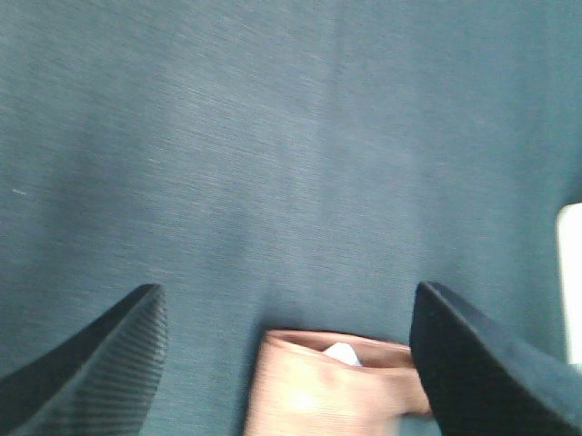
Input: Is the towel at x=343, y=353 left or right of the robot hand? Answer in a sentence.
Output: Relative to my fingers, the towel at x=343, y=353 is on my right.
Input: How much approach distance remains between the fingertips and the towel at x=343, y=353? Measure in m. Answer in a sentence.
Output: Along where the gripper points, the separation between its tips and the towel at x=343, y=353 is 0.152 m.
